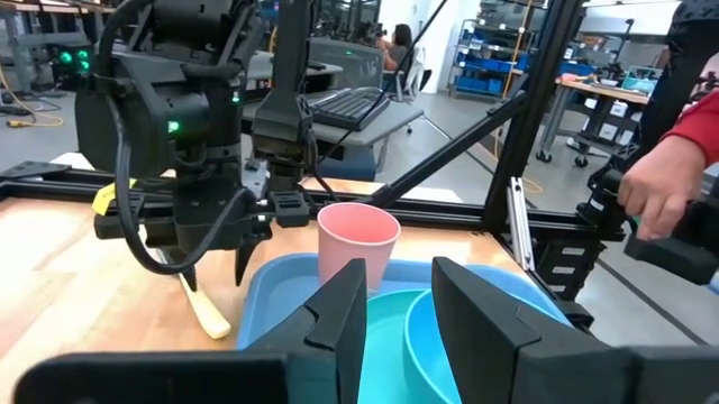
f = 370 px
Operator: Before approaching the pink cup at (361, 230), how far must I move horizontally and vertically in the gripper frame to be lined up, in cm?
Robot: left: 1.3 centimetres / down: 10.0 centimetres
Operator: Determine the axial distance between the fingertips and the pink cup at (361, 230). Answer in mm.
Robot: 254 millimetres
